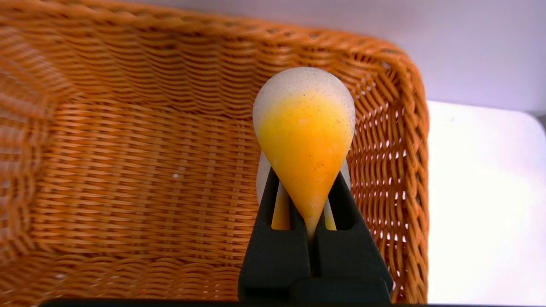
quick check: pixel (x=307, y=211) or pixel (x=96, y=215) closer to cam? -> Pixel (x=307, y=211).
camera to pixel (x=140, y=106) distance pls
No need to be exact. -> 9 inches.
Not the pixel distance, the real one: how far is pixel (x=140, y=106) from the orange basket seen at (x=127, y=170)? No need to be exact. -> 2 inches.
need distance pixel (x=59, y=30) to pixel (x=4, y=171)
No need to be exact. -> 4 inches.
